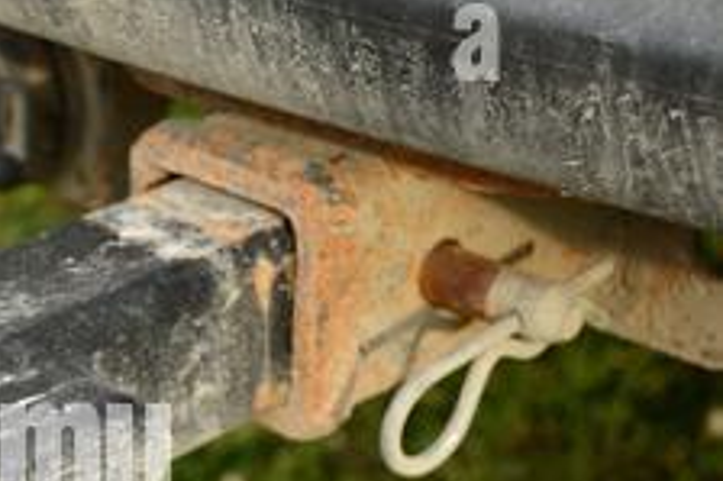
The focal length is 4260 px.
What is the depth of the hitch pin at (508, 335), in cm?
104.9
